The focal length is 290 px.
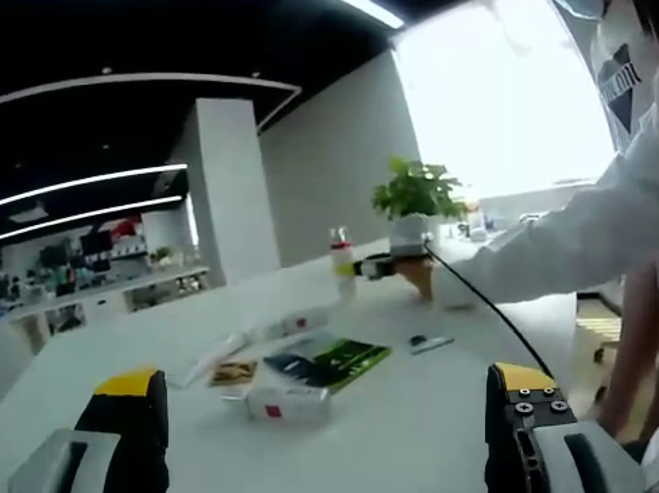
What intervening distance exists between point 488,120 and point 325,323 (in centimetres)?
205.8

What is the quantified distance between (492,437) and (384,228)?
251.8 centimetres

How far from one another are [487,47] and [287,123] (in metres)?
2.296

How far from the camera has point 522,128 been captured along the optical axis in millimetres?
1602

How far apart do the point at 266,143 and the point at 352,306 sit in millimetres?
3271

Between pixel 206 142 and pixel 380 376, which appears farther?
pixel 206 142

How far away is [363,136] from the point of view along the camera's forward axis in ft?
8.086

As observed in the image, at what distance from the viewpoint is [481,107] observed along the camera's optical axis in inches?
69.33

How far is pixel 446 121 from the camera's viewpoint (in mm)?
1996

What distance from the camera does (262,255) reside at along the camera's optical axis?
115.20 inches

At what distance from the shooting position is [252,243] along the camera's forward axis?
2.867 metres

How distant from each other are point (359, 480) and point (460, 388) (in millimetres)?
139

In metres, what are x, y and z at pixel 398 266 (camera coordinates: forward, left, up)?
(0.513, -0.126, -0.036)

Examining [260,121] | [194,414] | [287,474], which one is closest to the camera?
[287,474]

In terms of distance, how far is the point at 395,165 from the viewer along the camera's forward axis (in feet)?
3.332

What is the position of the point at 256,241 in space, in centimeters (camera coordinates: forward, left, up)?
(289.3, 75.2, 4.6)

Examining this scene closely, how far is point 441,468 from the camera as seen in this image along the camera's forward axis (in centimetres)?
14.8

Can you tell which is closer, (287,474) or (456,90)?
(287,474)

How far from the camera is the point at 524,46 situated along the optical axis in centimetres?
138.7

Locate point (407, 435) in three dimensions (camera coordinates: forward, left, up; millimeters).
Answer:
(195, -67, -159)

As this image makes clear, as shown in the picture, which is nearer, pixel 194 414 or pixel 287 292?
pixel 194 414

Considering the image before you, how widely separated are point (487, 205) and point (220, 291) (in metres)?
1.915

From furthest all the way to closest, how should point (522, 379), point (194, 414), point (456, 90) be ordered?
point (456, 90), point (194, 414), point (522, 379)
